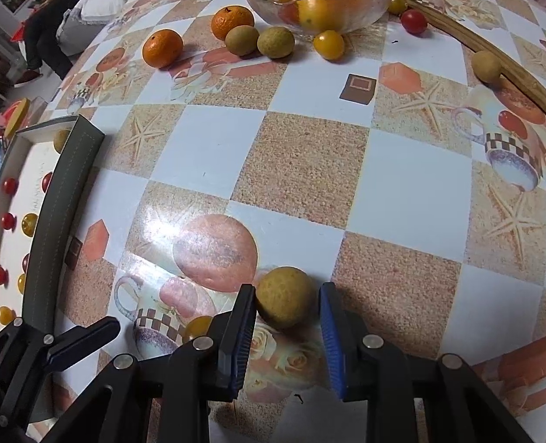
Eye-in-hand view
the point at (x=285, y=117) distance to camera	0.158 meters
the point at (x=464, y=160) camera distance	0.124 meters
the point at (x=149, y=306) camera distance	0.146 meters
